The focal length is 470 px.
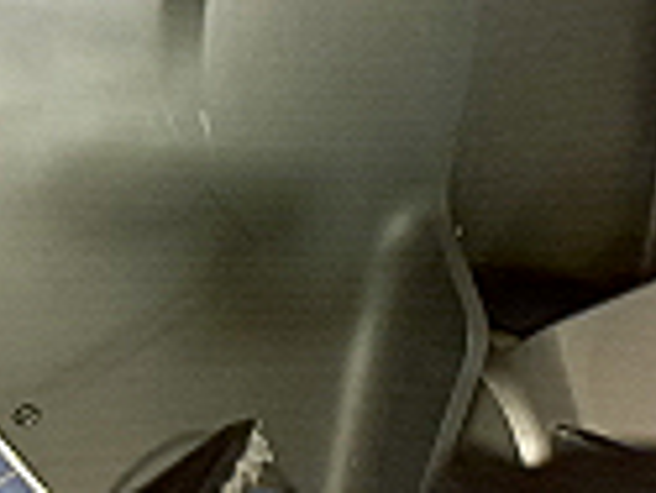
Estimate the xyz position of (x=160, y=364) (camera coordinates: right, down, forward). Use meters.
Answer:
(-0.073, 0.051, 0.199)

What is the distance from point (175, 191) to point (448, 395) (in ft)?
0.480

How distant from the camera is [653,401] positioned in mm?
156

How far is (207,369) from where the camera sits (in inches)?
8.16

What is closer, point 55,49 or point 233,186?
point 55,49

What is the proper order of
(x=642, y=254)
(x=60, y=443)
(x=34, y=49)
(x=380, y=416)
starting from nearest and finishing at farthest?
(x=34, y=49), (x=60, y=443), (x=380, y=416), (x=642, y=254)

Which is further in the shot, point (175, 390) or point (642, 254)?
point (642, 254)

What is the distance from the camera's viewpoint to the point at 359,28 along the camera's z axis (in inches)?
7.82

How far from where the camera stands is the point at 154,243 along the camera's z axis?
18.9 cm

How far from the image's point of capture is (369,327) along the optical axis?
22.8cm

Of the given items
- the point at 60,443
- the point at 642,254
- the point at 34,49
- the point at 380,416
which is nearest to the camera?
the point at 34,49

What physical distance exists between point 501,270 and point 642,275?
121mm

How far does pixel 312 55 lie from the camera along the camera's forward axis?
194 millimetres

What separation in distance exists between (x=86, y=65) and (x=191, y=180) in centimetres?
5.4

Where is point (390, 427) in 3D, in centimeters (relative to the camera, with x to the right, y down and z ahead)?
(3.1, 8.9, 23.0)

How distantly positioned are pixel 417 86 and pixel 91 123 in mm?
136

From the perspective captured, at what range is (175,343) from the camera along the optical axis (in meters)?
0.200

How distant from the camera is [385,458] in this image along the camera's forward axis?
0.234m

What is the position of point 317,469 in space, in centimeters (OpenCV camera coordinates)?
(-0.6, 11.5, 23.9)

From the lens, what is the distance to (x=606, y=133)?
30.6cm

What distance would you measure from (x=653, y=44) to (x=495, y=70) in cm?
12.7

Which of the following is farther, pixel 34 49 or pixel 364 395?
pixel 364 395

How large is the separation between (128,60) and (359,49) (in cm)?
9.2
